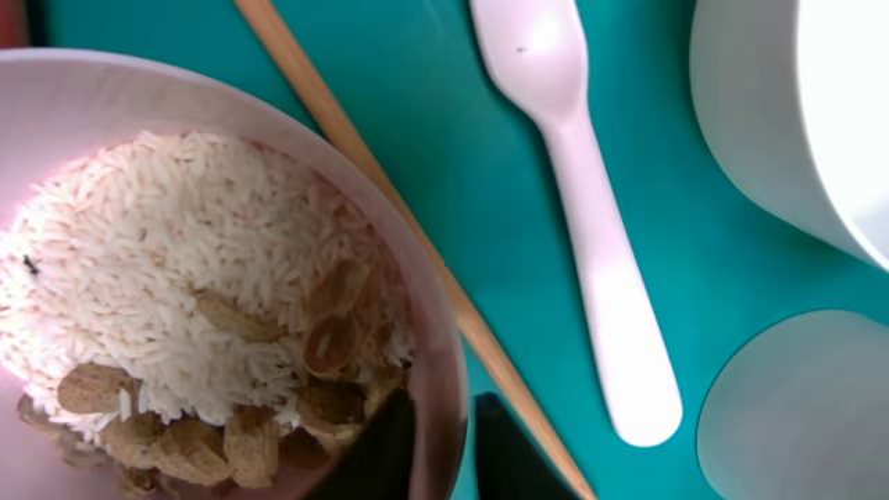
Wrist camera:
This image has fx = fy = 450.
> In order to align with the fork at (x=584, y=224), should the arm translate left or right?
right
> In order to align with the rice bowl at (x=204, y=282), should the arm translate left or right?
left
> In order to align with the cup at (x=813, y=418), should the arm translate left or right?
right
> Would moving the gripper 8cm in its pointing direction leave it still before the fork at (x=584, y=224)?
No
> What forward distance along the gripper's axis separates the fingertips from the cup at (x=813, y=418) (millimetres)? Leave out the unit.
16
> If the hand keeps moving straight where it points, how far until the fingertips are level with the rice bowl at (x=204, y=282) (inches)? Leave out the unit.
0.6
